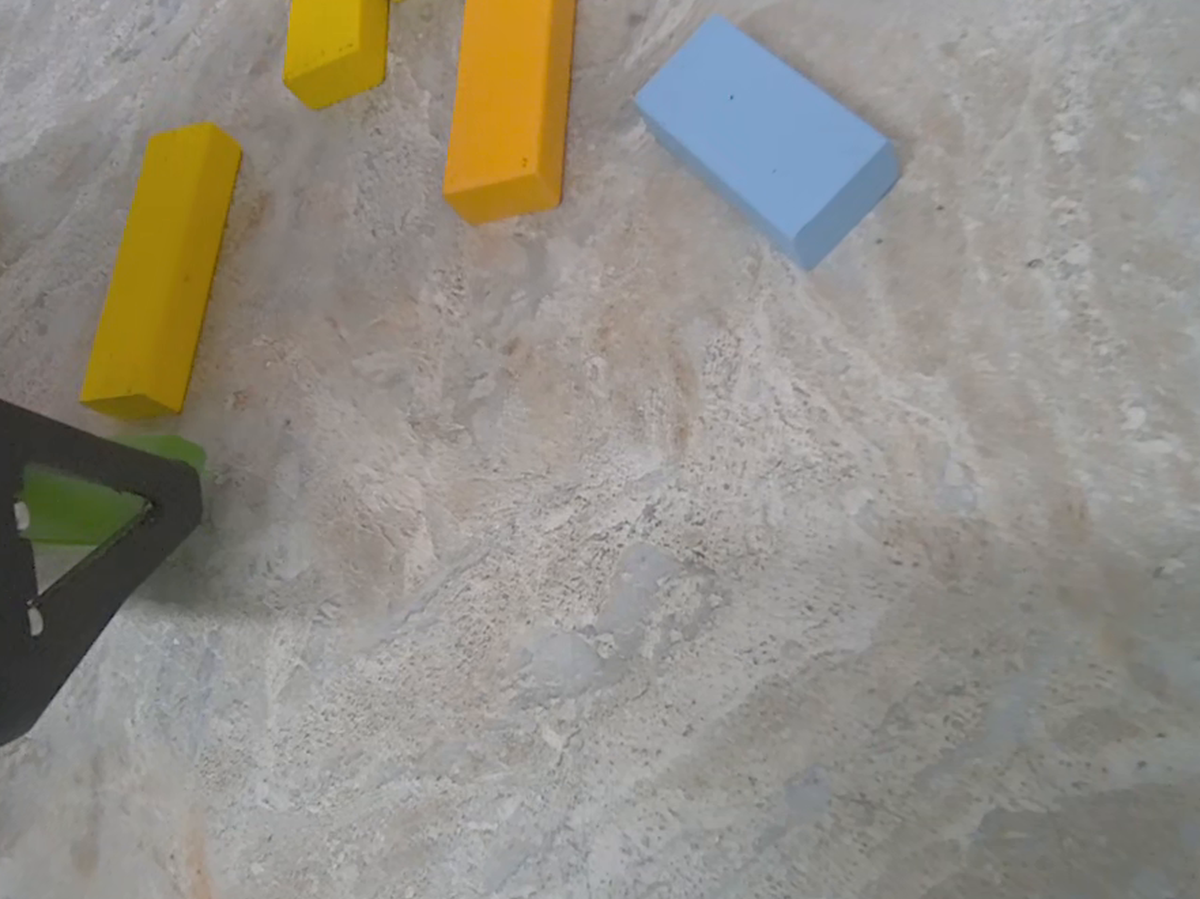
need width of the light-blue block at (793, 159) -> It measures about 3.0 centimeters.
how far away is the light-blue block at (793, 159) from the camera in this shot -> Roughly 20.1 centimeters from the viewpoint.
